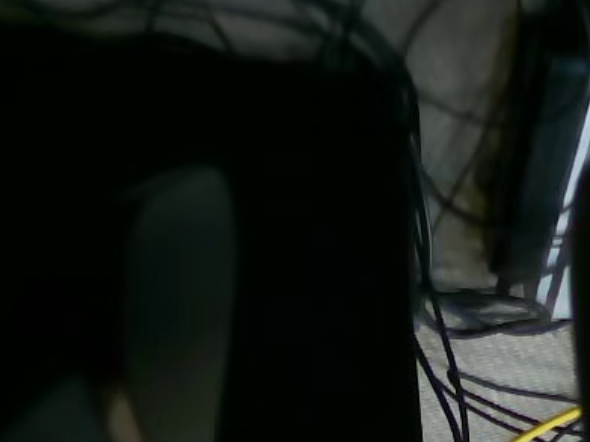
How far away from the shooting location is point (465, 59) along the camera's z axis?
0.630 m

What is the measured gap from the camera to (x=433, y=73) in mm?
640

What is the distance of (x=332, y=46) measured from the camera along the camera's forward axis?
63.9 centimetres

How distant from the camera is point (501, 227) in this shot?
669mm

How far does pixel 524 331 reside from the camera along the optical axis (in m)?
0.721

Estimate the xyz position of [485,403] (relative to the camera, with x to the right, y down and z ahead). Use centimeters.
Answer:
(19.2, 18.4, 80.0)

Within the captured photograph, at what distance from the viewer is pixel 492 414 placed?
0.802 metres

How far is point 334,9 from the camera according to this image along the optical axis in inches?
24.73

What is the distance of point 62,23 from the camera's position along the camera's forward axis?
0.652 metres

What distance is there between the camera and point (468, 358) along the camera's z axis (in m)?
0.780
